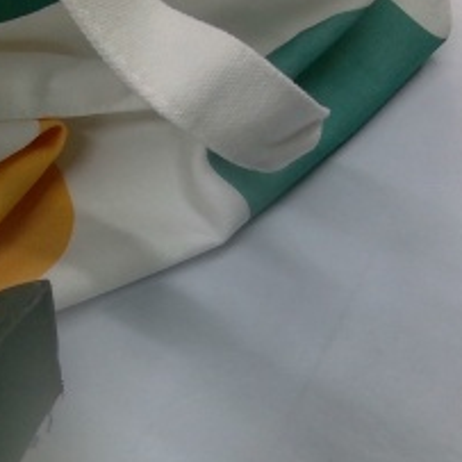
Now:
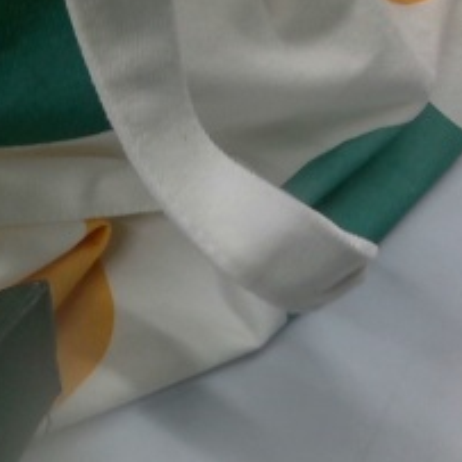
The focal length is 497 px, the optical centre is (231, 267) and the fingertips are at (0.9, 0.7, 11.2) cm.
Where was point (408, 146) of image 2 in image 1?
[371, 45]
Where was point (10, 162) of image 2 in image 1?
out of view
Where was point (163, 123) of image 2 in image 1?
out of view
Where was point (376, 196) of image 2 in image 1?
[339, 96]
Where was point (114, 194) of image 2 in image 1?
[69, 94]
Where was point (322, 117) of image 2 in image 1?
[276, 2]
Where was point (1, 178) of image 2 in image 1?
out of view
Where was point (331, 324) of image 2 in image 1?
[295, 220]
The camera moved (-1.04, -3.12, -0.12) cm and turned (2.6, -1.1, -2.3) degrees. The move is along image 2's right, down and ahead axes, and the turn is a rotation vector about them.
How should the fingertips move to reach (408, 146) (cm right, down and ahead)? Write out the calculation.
Same point in image 1: (371, 45)
Lens distortion: small
Without the rotation = (371, 45) rotated by (-2.6, 1.1, 2.3) degrees = (387, 76)
Shift in y = 76 − 146 = -70 px
Pixels from centre = 76 − 267 = -191 px
Depth = (focal length × move down − pixels from centre × move ahead) / shift = (497 × (-3.12) − (-191) × (-0.12)) / (-70) = (-1550.64 − 22.92) / (-70) = -1573.56 / (-70) = 22.5 cm
Right of the camera = (x − centre x) × depth / focal length = (408 − 231) × 22.5 / 497 = 8.0 cm
Down from the camera = (y − centre y) × depth / focal length = (146 − 267) × 22.5 / 497 = -5.5 cm
From the fingertips = (right, down, depth) − fingertips = (8.0, -5.5, 22.5) − (0.9, 0.7, 11.2) = (7.1, -6.2, 11.3) cm
Between the fingers? no
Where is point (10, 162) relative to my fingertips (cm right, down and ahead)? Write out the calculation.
Same point in image 1: out of view, so can't triangulate
Estimated depth ≈ 16.5 cm
Right of the camera = (x − centre x) × depth / focal length = (10 − 231) × 16.5 / 497 = -7.3 cm
Down from the camera = (y − centre y) × depth / focal length = (162 − 267) × 16.5 / 497 = -3.5 cm
From the fingertips = (right, down, depth) − fingertips = (-7.3, -3.5, 16.5) − (0.9, 0.7, 11.2) = (-8.2, -4.2, 5.3) cm
Between the fingers? no
